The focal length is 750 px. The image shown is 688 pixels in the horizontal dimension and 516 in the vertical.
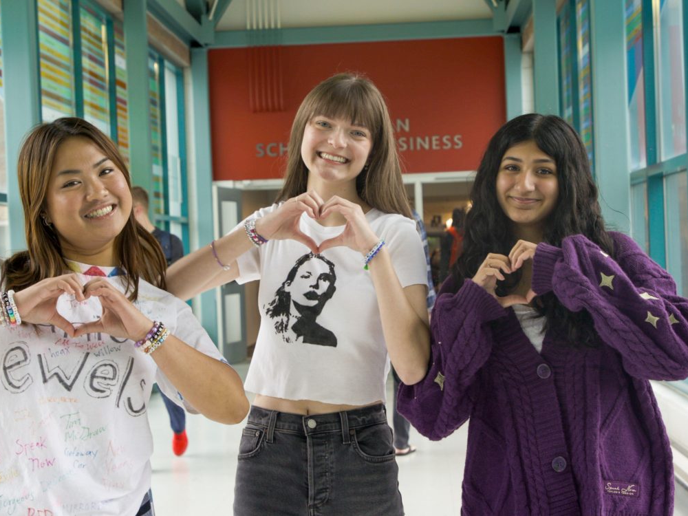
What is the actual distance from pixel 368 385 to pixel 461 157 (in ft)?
27.2

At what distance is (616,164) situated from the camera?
5.21 m

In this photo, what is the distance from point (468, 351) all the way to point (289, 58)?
8702 millimetres

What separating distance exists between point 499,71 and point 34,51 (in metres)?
6.33

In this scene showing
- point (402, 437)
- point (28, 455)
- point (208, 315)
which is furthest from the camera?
point (208, 315)

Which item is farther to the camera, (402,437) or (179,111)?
(179,111)

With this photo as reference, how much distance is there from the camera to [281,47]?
9598 millimetres

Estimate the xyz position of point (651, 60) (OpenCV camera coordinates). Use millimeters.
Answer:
(2077, -1331, 5141)

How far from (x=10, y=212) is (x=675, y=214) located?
13.8 feet

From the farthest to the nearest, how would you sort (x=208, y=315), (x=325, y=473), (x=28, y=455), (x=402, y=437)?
(x=208, y=315) > (x=402, y=437) > (x=325, y=473) > (x=28, y=455)

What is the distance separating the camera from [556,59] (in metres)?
7.56

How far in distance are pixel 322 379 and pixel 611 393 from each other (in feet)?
1.94

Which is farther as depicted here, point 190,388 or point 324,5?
point 324,5

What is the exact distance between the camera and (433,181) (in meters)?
9.84

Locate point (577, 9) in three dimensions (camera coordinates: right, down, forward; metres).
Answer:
(2.23, -2.38, 7.27)

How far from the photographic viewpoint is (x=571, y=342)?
1497mm

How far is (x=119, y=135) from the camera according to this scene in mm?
7453

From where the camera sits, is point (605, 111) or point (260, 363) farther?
point (605, 111)

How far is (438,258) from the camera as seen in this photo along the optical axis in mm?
9610

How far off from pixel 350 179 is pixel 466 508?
77 centimetres

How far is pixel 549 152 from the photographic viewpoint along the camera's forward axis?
1570mm

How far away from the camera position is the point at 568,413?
1483 millimetres

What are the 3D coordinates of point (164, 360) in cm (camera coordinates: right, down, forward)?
(-32, 18, 134)
